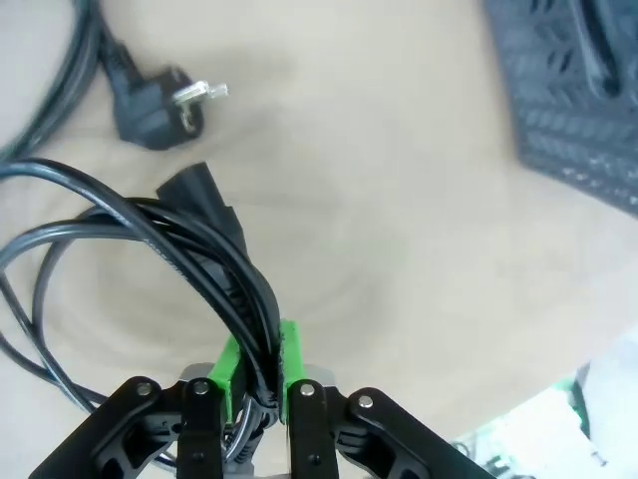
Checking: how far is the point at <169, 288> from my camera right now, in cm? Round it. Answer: 20 cm
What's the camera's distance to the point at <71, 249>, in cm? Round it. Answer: 18 cm
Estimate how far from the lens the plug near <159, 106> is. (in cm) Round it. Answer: 13 cm
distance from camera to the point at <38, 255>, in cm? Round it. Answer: 17 cm
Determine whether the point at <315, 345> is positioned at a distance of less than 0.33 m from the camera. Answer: Yes
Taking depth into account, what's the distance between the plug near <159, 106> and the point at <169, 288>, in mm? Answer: 107 mm
